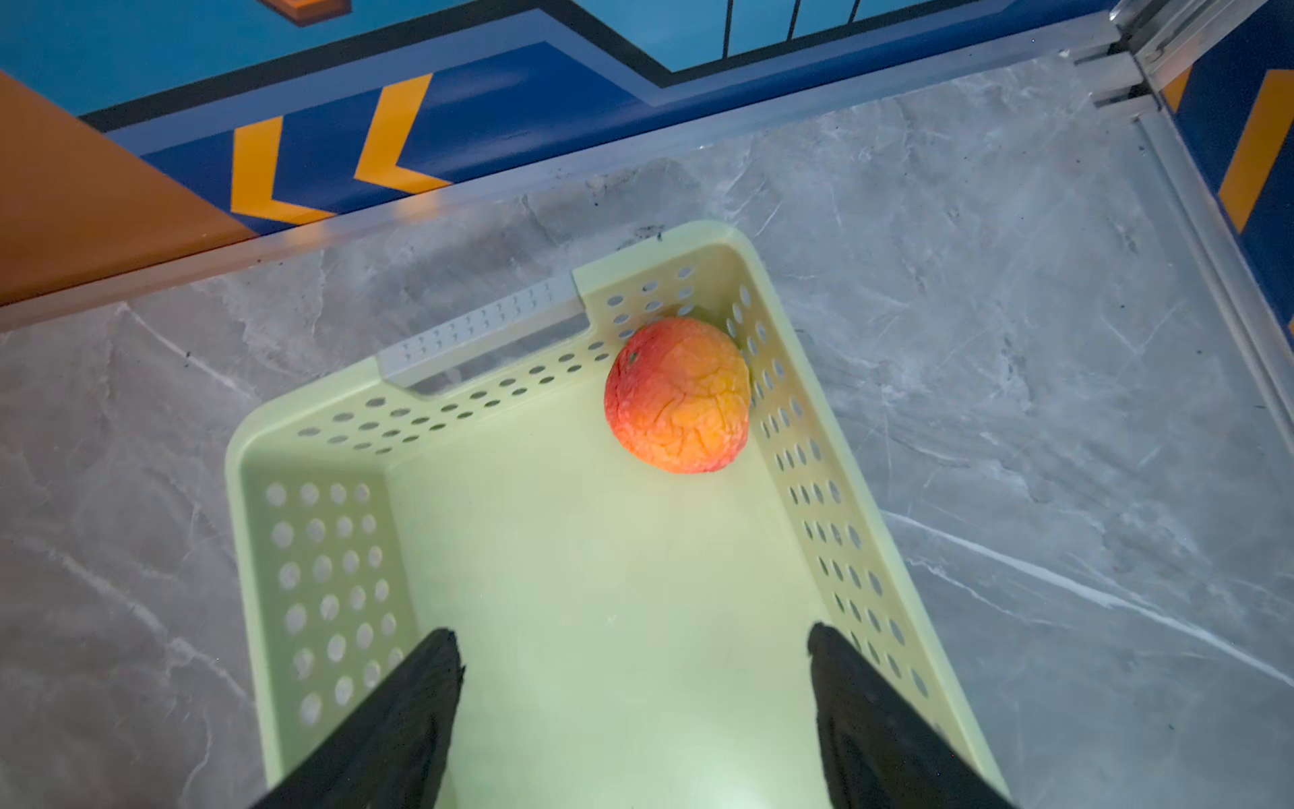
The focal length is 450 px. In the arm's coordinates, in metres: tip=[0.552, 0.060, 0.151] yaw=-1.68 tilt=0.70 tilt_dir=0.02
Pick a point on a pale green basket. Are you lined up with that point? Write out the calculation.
Pale green basket: at (315, 561)
Going straight down, the gripper lands at: (662, 572)
Offset right in the image ≈ -0.141 m
Offset up in the image ≈ 0.007 m
Image right, in the arm's axes = (cos(yaw), sin(yaw)) = (cos(-1.68), sin(-1.68)) = (-0.109, -0.994)
Image up, in the arm's axes = (-sin(yaw), cos(yaw)) = (0.994, -0.109)
Move = offset right × image right + offset up × image up = -0.141 × (-0.109, -0.994) + 0.007 × (0.994, -0.109) = (0.022, 0.139) m
New position = tip + move = (0.552, 0.060) + (0.022, 0.139) = (0.574, 0.199) m
Length of the move = √(0.022² + 0.139²) = 0.141 m
Lined up (within 0.02 m)? 0.141 ≥ 0.02, so no
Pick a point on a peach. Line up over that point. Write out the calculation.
Peach: at (676, 394)
Going straight down, the gripper lands at: (662, 572)
Offset right in the image ≈ 0.007 m
Offset up in the image ≈ 0.069 m
Image right, in the arm's axes = (cos(yaw), sin(yaw)) = (cos(-1.68), sin(-1.68)) = (-0.109, -0.994)
Image up, in the arm's axes = (-sin(yaw), cos(yaw)) = (0.994, -0.109)
Move = offset right × image right + offset up × image up = 0.007 × (-0.109, -0.994) + 0.069 × (0.994, -0.109) = (0.068, -0.014) m
New position = tip + move = (0.552, 0.060) + (0.068, -0.014) = (0.620, 0.046) m
Length of the move = √(0.068² + (-0.014)²) = 0.069 m
Lined up before moving (within 0.02 m)? 0.069 ≥ 0.02, so no
